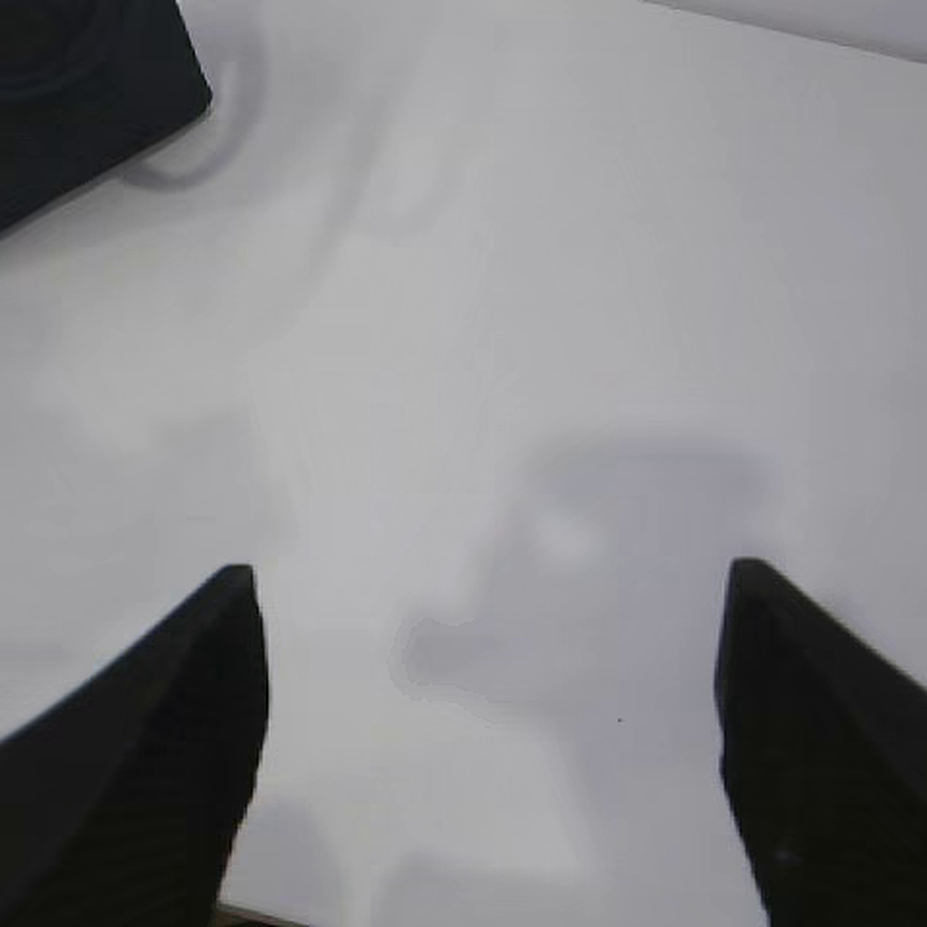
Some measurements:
> You're looking through the wrist camera. How would you move to aim straight at the bag at (66, 116)?
Left by 18.1cm, up by 2.4cm.
> Forward gap along the tool axis between gripper tips and the bag at (66, 116)?
About 34.8cm.
